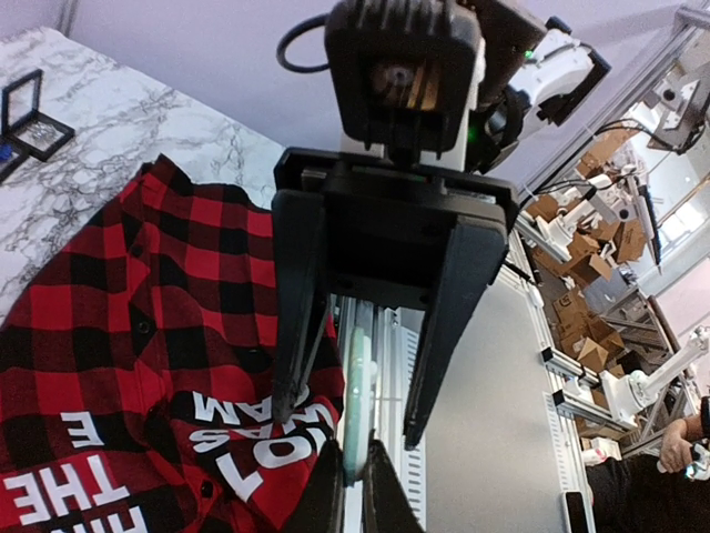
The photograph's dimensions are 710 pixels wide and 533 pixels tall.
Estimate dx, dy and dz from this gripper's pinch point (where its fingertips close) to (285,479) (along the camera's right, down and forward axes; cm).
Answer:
(-3.5, 6.2, 8.3)

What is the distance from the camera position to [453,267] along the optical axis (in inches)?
4.94

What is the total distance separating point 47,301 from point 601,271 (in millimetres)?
4592

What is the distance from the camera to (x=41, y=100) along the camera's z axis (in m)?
0.377

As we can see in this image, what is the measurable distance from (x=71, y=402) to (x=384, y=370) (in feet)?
1.184

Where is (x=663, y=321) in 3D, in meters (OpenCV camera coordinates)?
(2.473, 0.473, 2.263)

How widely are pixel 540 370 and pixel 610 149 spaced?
354.0 centimetres

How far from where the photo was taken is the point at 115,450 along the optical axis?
0.217 metres

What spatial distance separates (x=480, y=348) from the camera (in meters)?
0.632

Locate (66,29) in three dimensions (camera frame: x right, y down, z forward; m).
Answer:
(-0.588, -0.478, 0.523)

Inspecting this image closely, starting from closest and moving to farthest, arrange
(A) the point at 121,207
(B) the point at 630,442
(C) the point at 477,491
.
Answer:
(A) the point at 121,207 → (C) the point at 477,491 → (B) the point at 630,442

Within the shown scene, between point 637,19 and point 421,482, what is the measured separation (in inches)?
33.25

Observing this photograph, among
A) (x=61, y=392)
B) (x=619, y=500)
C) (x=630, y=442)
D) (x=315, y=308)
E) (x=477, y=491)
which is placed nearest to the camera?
(x=315, y=308)

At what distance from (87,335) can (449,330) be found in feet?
0.960

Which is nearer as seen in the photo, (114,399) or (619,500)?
(114,399)

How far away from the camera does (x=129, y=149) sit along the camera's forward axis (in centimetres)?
43.0

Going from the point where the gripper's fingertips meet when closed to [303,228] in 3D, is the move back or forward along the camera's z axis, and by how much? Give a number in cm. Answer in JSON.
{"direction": "forward", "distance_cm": 4.1}

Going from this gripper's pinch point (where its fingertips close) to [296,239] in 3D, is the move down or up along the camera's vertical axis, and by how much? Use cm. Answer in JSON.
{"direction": "up", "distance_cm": 6.0}

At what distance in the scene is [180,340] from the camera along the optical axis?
0.310 meters

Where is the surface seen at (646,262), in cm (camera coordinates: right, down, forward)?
(352.9, 1.2, 358.7)

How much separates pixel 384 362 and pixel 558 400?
453 mm

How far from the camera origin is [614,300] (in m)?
3.417

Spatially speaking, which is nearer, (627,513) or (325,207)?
(325,207)

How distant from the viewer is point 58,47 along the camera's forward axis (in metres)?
0.455

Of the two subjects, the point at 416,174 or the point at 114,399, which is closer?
the point at 416,174

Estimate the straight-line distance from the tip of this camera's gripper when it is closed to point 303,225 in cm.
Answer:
7.9

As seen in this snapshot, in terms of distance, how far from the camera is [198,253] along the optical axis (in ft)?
1.307
